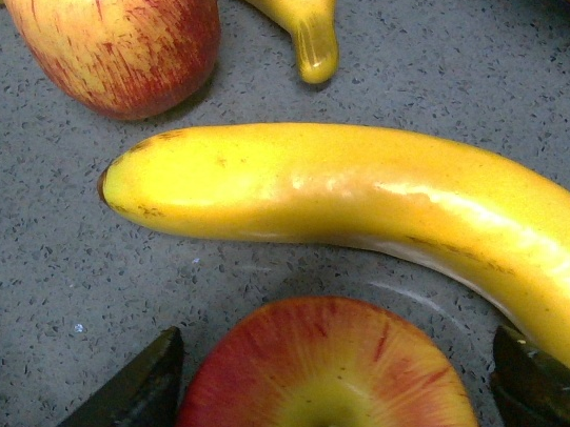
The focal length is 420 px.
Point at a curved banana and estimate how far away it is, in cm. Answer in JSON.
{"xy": [451, 207], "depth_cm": 11.8}
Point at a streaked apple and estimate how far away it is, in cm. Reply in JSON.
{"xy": [325, 394], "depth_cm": 8.0}
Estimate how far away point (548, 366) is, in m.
0.079
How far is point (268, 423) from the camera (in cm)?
7.8
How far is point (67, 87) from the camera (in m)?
0.145
